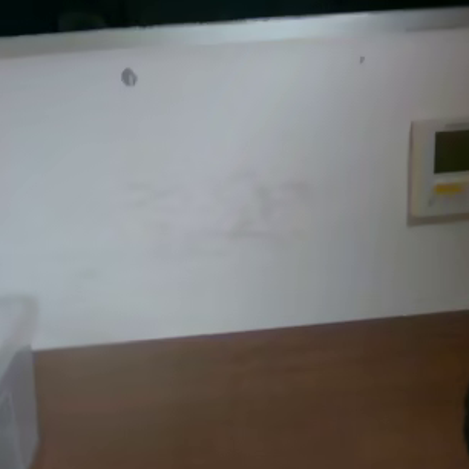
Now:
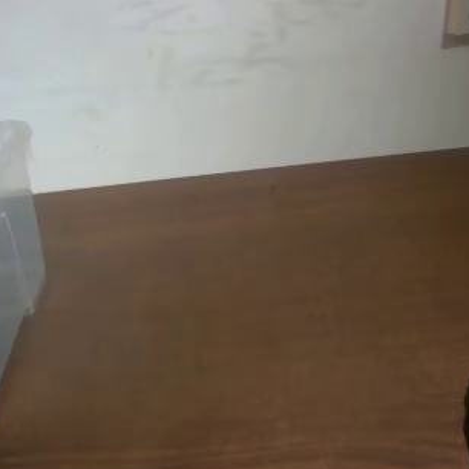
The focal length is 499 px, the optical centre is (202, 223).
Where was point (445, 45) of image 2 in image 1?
[410, 224]
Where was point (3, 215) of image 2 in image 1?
[8, 394]
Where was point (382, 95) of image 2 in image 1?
[357, 266]
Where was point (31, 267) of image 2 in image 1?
[26, 437]
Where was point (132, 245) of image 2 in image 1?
[124, 411]
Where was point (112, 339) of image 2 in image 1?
out of view
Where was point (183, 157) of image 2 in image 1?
[175, 318]
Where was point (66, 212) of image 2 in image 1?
[61, 371]
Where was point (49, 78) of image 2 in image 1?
[56, 246]
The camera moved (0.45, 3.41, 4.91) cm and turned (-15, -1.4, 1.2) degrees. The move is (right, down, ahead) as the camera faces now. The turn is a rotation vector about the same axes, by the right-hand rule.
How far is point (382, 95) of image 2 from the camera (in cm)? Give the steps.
Same point in image 1: (357, 266)
Lens distortion: small
Without the rotation = (357, 266) rotated by (15, 1.4, -1.2) degrees = (372, 131)
Parallax in y = 131 - 95 = 36 px
Pixels from centre = 131 - 223 = -92 px
Depth = (focal length * move down - pixels from centre * move ahead) / parallax = (499 * 3.41 - (-92) * 4.91) / 36 = (1701.59 - (-451.72)) / 36 = 2153.31 / 36 = 59.8 cm
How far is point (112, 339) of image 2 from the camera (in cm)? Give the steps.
Same point in image 1: out of view, so can't triangulate
Depth by eye ~ 37.6 cm
